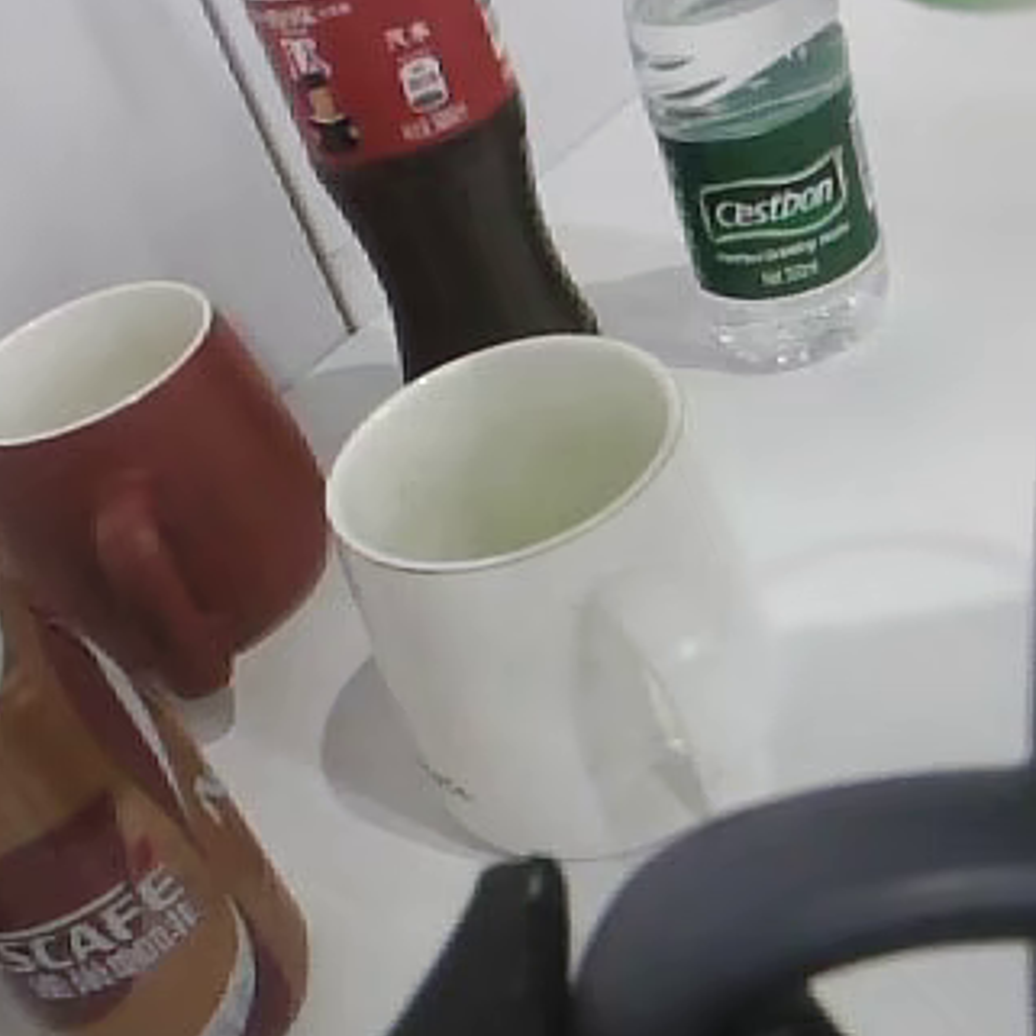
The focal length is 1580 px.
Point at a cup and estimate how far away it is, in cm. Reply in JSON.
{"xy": [137, 463], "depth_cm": 41.4}
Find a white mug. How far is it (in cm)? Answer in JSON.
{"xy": [540, 553], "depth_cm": 31.3}
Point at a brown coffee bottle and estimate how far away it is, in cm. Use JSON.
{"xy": [72, 834], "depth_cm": 29.5}
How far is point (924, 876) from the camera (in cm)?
8.4
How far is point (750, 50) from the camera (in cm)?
43.9
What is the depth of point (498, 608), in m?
0.32
